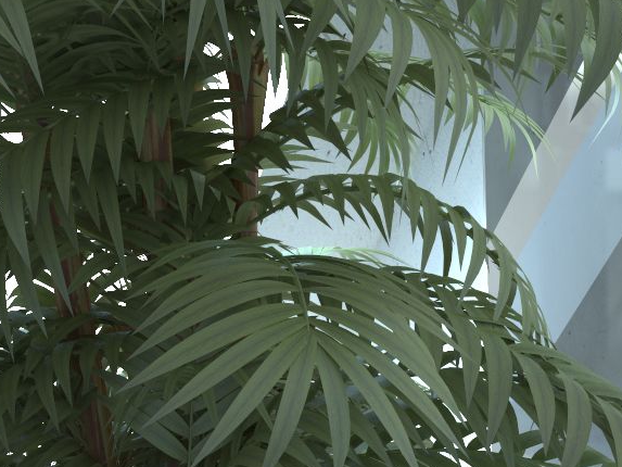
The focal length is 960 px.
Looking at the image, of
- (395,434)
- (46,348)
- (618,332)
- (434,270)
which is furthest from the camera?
(434,270)

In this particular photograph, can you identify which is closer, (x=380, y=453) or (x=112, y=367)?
(x=380, y=453)

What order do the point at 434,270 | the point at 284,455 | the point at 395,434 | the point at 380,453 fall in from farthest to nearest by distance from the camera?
the point at 434,270 → the point at 284,455 → the point at 380,453 → the point at 395,434

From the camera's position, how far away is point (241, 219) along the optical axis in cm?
84

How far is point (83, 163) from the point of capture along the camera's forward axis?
0.66 m

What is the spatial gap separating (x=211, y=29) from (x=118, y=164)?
0.15 m

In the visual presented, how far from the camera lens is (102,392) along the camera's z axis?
0.86m

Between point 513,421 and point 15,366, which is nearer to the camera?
point 513,421

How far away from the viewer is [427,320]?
527 millimetres

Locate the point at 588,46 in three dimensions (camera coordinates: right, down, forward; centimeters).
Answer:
(27, -19, 94)

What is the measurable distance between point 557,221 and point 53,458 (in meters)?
1.45

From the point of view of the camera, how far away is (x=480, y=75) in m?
0.67

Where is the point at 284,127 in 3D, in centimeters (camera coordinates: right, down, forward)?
(-2, -8, 76)

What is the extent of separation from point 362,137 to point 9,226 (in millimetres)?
241

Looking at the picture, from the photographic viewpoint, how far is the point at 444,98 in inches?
20.0

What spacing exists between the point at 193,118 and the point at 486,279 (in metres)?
1.50

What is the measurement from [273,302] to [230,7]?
0.23 meters

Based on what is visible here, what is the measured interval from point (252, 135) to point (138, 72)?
0.12 meters

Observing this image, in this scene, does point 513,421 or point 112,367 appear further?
point 112,367

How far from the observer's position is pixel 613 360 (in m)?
1.94

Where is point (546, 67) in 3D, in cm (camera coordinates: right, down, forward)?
(50, -35, 202)

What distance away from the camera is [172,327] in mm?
479

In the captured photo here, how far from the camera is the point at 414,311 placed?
1.74 feet
